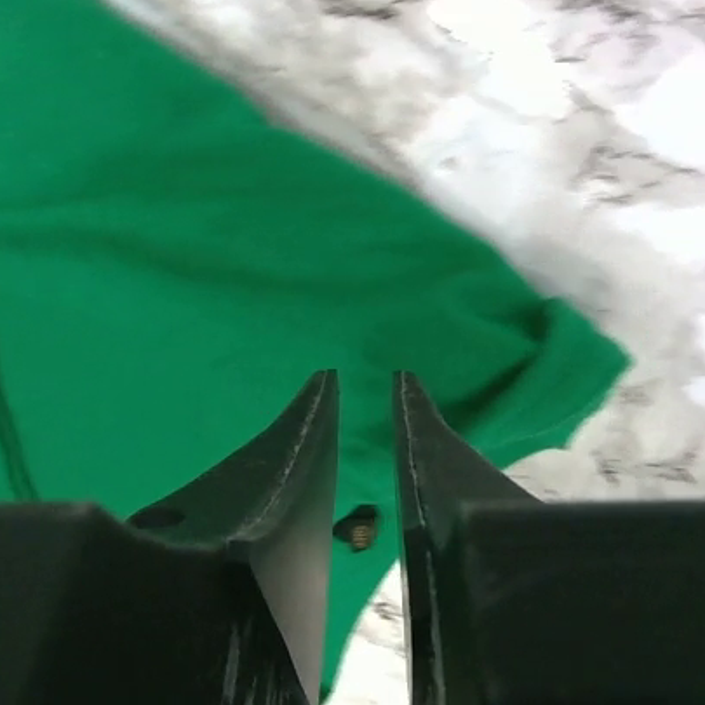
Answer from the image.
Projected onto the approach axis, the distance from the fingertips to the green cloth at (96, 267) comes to 35 mm.
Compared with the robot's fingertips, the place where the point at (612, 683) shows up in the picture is lower.
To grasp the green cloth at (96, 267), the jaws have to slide left.
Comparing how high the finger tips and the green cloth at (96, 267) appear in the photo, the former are lower.
